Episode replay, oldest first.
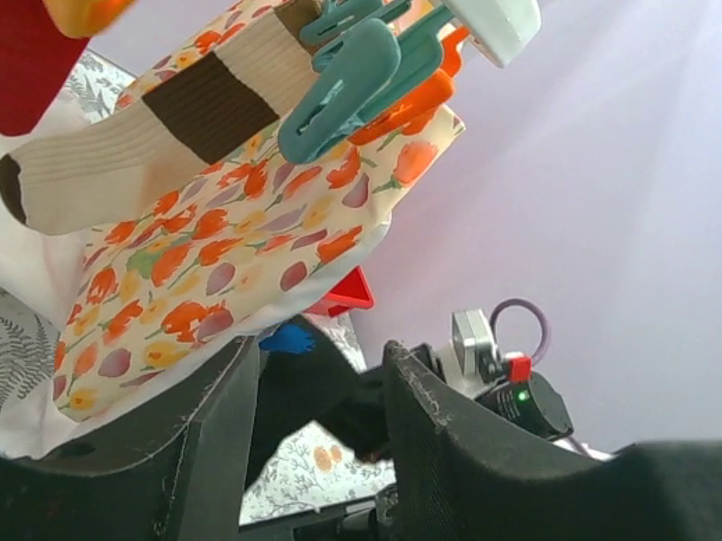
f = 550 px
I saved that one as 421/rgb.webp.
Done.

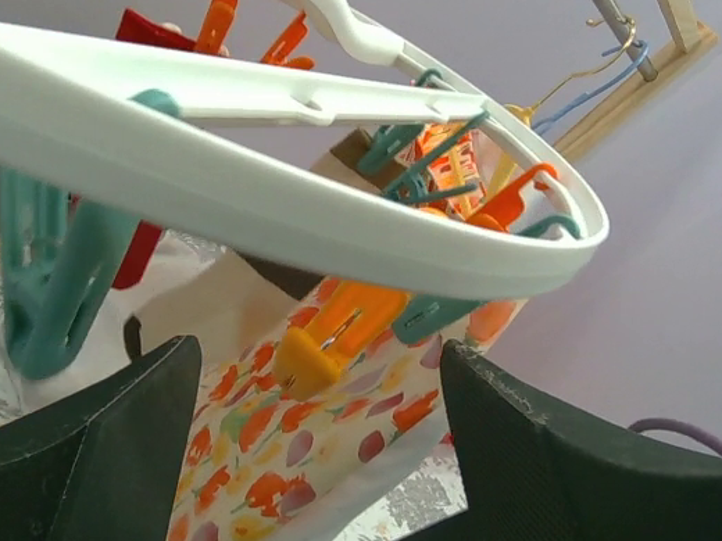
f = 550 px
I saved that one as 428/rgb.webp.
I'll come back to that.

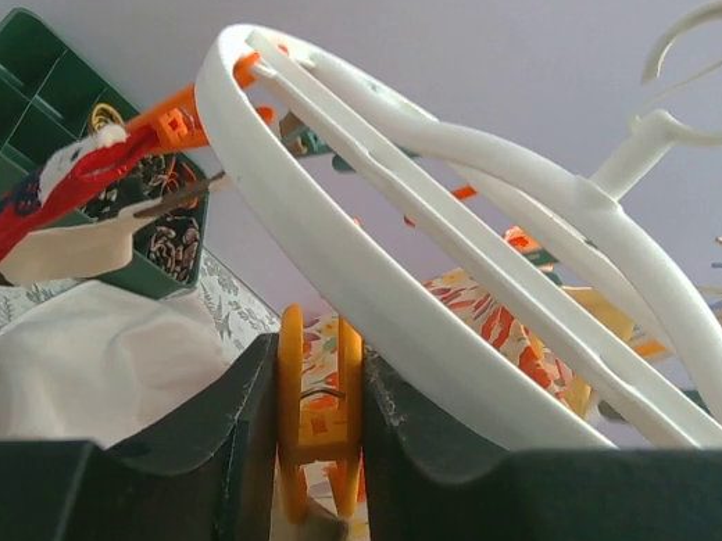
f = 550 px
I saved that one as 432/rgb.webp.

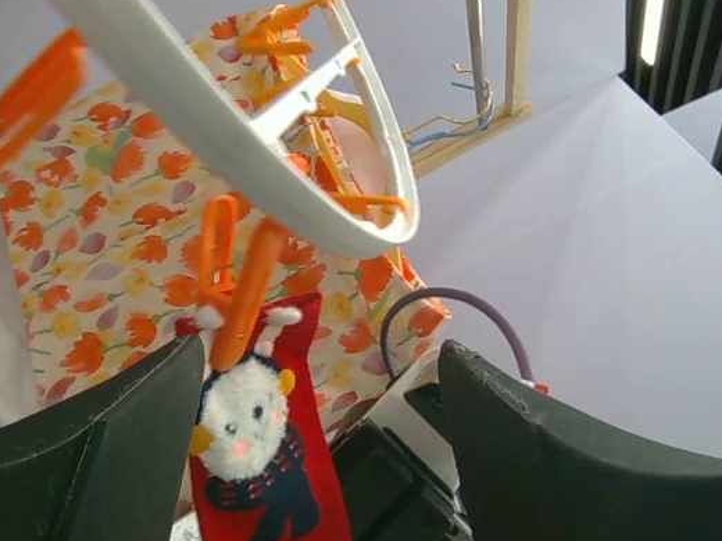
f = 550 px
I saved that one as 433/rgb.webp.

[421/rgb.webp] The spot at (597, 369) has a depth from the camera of 877 millimeters.
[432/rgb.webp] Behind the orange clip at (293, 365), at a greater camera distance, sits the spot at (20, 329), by 361 millimeters.
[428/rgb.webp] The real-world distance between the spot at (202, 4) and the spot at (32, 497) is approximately 742 millimeters.
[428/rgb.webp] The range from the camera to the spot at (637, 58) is 399 millimeters.
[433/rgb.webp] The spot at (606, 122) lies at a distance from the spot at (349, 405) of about 960 millimeters.
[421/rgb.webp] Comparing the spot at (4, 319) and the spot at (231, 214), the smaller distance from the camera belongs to the spot at (231, 214).
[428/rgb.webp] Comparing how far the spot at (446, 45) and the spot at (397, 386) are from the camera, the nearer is the spot at (397, 386).
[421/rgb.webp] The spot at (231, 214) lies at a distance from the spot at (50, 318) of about 224 millimeters.
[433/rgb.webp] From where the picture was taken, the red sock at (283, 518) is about 225 millimeters away.
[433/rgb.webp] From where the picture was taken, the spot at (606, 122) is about 1117 millimeters away.
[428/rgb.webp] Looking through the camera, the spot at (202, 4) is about 688 millimeters away.
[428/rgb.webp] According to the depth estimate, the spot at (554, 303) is 1053 millimeters from the camera.
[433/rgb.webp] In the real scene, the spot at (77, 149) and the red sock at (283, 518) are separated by 466 millimeters, point to point.
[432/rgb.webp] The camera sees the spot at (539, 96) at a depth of 732 millimeters.
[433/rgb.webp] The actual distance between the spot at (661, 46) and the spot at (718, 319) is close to 2959 millimeters.
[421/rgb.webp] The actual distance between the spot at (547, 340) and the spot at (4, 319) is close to 766 millimeters.
